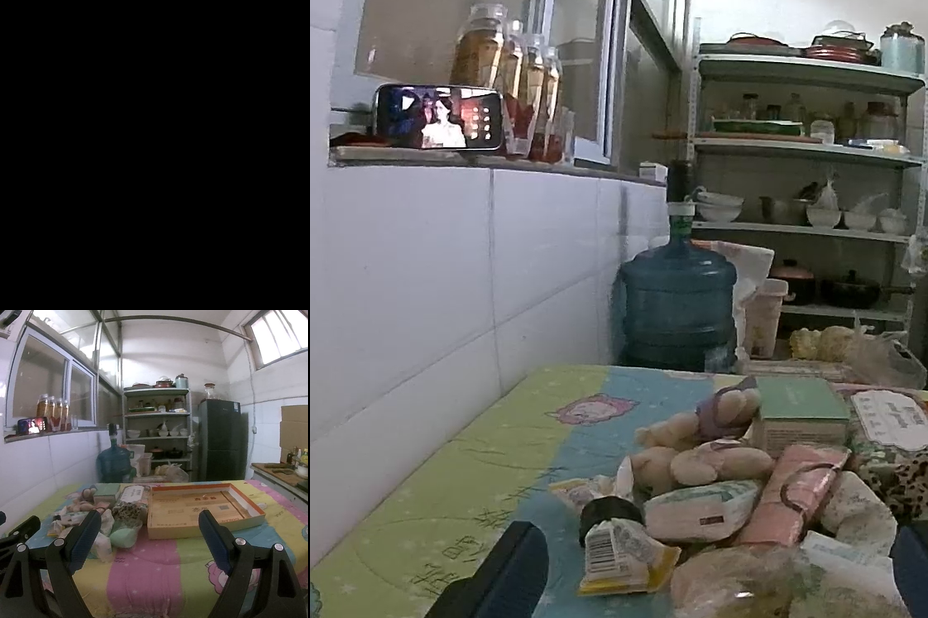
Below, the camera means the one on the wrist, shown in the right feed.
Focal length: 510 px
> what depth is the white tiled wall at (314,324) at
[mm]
319 millimeters
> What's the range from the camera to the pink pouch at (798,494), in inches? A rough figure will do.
11 inches
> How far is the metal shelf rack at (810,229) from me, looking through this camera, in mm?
1986 millimeters
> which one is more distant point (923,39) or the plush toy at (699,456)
point (923,39)
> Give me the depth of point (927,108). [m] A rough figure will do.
1.73 meters
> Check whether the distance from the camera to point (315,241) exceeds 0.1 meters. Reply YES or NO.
YES
